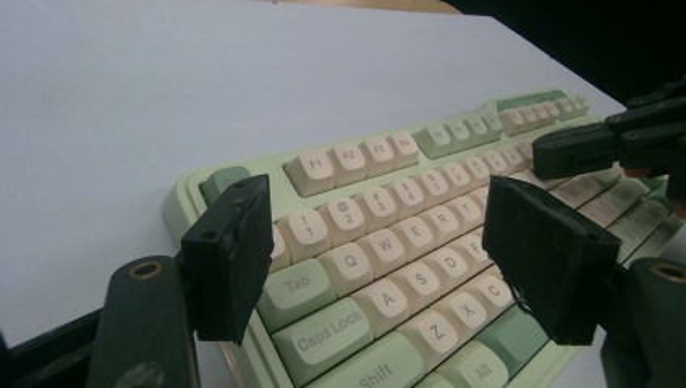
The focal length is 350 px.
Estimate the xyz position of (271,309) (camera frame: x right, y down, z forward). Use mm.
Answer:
(-24, 38, 115)

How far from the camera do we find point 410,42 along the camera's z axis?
39.4 centimetres

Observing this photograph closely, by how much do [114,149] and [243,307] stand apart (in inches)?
5.76

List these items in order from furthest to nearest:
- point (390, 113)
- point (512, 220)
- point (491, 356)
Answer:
1. point (390, 113)
2. point (491, 356)
3. point (512, 220)

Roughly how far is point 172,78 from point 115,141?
6.8 cm

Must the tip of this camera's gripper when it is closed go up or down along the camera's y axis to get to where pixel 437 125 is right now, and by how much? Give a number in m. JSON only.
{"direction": "up", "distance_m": 0.043}

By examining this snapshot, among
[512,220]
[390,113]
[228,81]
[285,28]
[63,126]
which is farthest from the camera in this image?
[285,28]

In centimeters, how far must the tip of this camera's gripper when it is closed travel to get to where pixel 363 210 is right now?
4.3

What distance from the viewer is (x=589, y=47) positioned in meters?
0.796

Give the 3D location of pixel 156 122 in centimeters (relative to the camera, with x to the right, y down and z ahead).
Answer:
(-10.6, -4.1, 19.8)

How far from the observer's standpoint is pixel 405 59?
360 mm

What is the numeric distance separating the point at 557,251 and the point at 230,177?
0.345ft

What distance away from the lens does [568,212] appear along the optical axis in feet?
0.248

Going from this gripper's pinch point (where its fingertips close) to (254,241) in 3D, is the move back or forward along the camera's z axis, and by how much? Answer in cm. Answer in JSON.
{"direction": "back", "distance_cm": 2.8}

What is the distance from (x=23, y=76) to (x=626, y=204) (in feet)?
1.224

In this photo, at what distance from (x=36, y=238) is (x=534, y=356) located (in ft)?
0.667

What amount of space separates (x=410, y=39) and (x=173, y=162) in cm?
31.8

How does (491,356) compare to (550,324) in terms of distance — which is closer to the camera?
(550,324)

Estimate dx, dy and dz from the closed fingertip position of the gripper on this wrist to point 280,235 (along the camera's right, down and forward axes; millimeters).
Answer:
(-33, 13, 17)

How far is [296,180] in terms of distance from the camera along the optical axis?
0.510ft

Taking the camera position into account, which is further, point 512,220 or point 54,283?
point 54,283

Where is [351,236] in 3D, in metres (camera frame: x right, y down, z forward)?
(0.004, 0.018, 0.145)

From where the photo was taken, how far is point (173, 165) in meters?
0.181

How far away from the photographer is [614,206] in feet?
0.736

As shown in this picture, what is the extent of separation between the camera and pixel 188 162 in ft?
0.608

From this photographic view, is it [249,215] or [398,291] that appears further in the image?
[398,291]

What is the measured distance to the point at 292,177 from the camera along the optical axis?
0.518 ft
